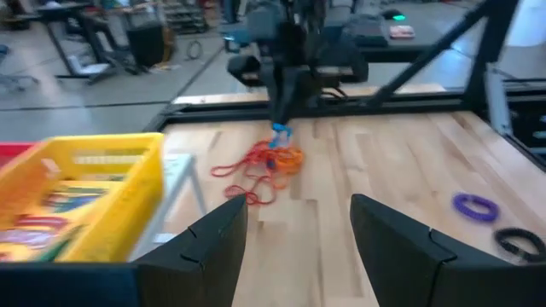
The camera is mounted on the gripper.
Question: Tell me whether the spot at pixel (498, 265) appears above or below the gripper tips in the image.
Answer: below

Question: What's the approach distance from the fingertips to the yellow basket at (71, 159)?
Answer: approx. 13.8 cm

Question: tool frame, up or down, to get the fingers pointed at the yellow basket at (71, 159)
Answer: down

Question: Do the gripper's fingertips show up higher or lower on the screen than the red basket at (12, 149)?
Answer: lower

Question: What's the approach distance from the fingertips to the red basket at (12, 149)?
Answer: approx. 13.8 cm

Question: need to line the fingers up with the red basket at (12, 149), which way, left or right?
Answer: left

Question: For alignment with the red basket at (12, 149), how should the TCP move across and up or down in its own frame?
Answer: left by 25.0 cm, then down by 2.4 cm

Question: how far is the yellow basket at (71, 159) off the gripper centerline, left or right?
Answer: left by 19.8 cm

